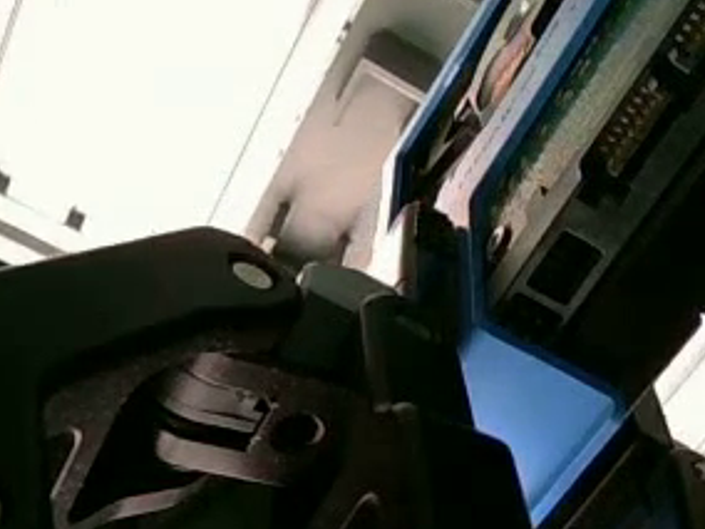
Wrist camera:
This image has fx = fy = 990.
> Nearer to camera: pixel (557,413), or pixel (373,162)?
pixel (557,413)
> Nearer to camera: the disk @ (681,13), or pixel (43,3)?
disk @ (681,13)
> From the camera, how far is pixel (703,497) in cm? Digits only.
11.7
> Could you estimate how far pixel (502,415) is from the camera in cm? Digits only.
13.3
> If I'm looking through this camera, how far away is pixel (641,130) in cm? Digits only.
12.6
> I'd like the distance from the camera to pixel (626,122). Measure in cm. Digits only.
12.7
